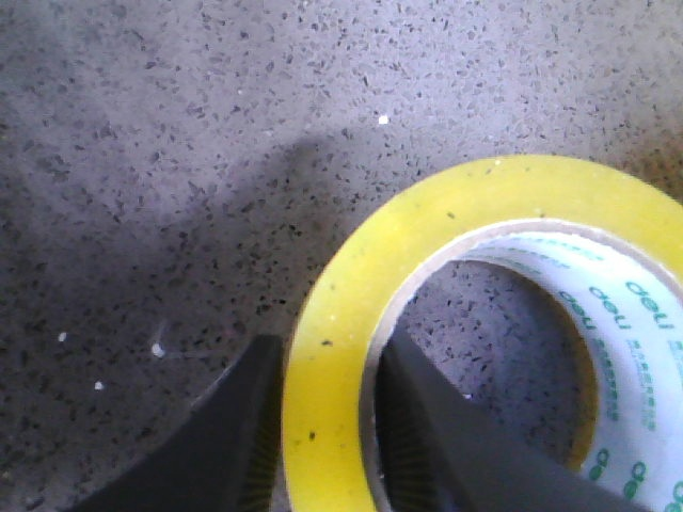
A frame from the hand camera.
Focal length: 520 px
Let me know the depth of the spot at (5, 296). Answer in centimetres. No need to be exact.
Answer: 13 cm
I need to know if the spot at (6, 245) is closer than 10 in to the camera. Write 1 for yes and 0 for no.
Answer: 1
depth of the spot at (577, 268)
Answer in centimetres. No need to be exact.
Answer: 12 cm
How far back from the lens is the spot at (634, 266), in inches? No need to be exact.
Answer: 4 in
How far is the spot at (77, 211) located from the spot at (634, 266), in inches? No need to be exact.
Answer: 5 in
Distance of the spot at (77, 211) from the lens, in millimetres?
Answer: 134 mm
